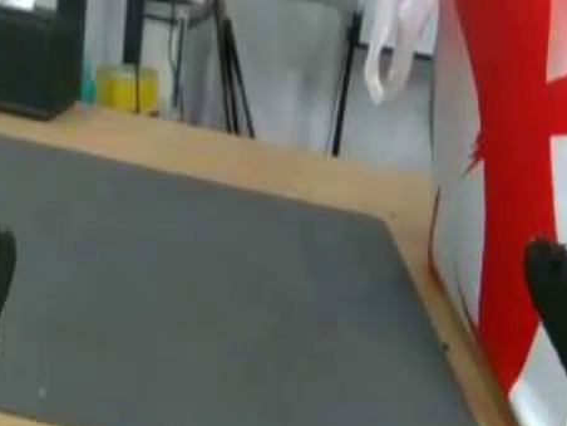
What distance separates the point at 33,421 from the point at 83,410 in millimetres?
26

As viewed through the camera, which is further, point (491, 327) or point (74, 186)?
point (74, 186)

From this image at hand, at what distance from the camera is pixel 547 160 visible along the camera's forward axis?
0.316m

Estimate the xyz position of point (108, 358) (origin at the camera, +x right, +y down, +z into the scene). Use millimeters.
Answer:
(-103, 64, 346)

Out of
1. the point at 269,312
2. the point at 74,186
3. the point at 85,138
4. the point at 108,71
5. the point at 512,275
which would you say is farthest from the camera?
the point at 108,71

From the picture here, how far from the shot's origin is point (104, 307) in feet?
1.281

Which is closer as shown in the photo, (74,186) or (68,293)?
(68,293)

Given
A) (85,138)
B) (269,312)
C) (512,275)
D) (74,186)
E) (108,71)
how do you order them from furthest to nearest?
(108,71) → (85,138) → (74,186) → (269,312) → (512,275)

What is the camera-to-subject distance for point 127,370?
34.1 centimetres

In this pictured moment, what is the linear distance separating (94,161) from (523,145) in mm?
459

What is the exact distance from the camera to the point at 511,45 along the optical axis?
0.336m

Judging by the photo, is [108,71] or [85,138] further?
[108,71]

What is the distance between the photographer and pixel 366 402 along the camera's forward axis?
368 millimetres

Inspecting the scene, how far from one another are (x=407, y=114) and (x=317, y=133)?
0.452 meters

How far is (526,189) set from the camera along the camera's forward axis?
0.330 metres

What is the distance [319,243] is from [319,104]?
268.0 cm

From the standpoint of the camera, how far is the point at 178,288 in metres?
0.436

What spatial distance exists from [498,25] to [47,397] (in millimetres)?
284

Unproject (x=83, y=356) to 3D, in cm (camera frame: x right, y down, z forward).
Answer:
(-11.6, 6.2, 34.1)

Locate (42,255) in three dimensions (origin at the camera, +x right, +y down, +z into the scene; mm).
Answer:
(-179, 23, 433)

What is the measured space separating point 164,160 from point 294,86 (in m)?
2.540

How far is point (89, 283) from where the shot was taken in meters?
0.415

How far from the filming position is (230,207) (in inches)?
23.77
